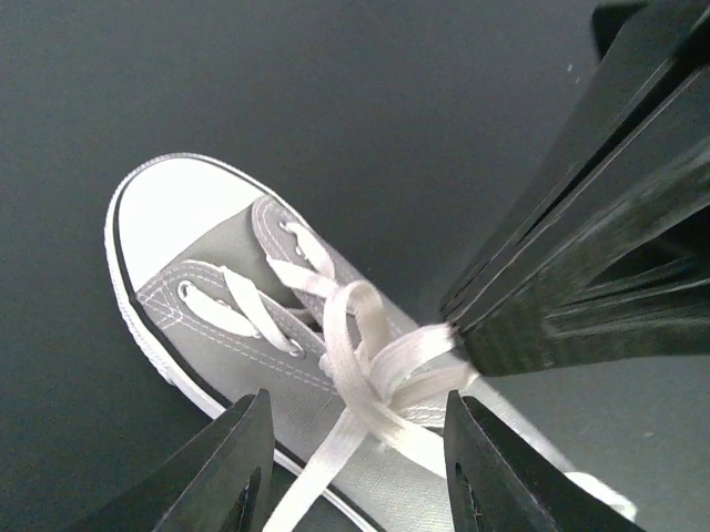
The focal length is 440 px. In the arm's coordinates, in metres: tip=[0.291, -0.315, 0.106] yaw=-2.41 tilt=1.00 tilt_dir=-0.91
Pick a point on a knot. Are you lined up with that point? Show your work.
Knot: at (383, 371)
Spot straight below the gripper: (341, 455)
Error right in the image ≈ 0.008 m
Error up in the image ≈ 0.015 m
Image right, in the arm's axes = (cos(yaw), sin(yaw)) = (cos(-2.41), sin(-2.41)) = (-0.744, -0.668)
Image up, in the arm's axes = (-sin(yaw), cos(yaw)) = (0.668, -0.744)
Move = error right · image right + error up · image up = 0.008 · (-0.744, -0.668) + 0.015 · (0.668, -0.744) = (0.004, -0.017) m
Goal = tip + move = (0.291, -0.315) + (0.004, -0.017) = (0.295, -0.332) m
Length of the move = √(0.004² + (-0.017)²) = 0.017 m
Lined up (within 0.02 m)? 0.017 < 0.02, so yes
